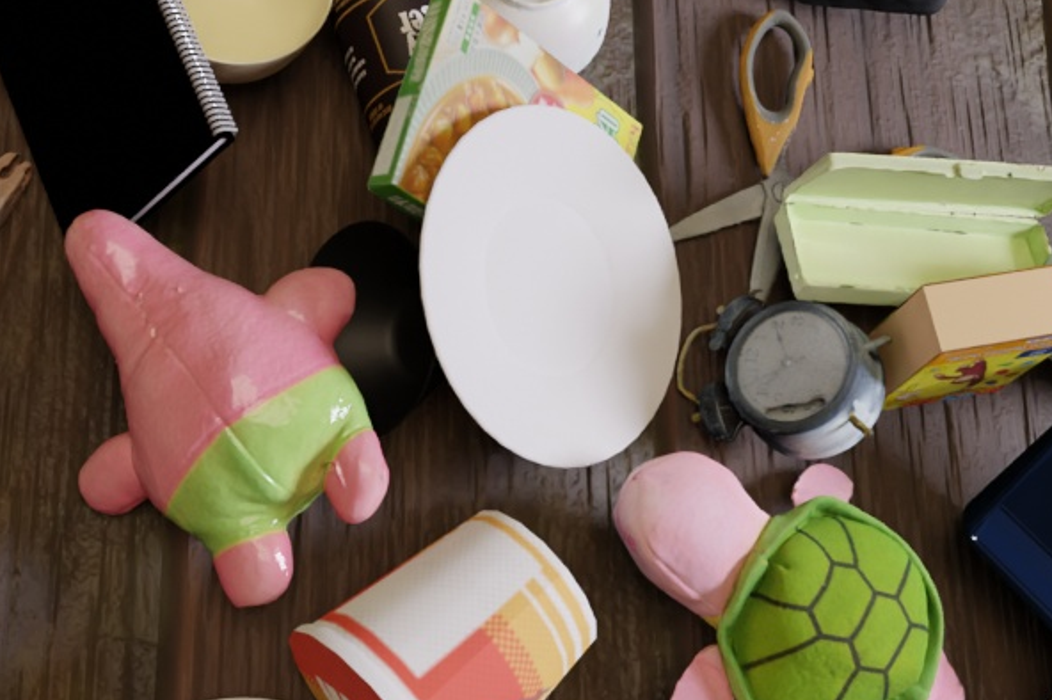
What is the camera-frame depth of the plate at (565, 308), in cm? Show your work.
Edges: (549, 107), (552, 469)
Physical size parallel to the image plane ~ 20.8 cm
Apparent size = sqrt((552 - 549)**2 + (469 - 107)**2) = 362 px
Focal length ~ 1630 px
Depth = focal length * physical size / apparent size = 1630 * 20.8 / 362 = 93.7 cm
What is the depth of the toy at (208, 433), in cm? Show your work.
Edges: (87, 212), (272, 601)
Physical size parallel to the image plane ~ 23.7 cm
Apparent size = sqrt((272 - 87)**2 + (601 - 212)**2) = 431 px
Depth = focal length * physical size / apparent size = 1630 * 23.7 / 431 = 89.6 cm
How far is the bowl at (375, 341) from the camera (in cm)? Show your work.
Edges: (346, 225), (398, 425)
Physical size parallel to the image plane ~ 11.9 cm
Apparent size = sqrt((398 - 346)**2 + (425 - 225)**2) = 207 px
Depth = focal length * physical size / apparent size = 1630 * 11.9 / 207 = 93.7 cm
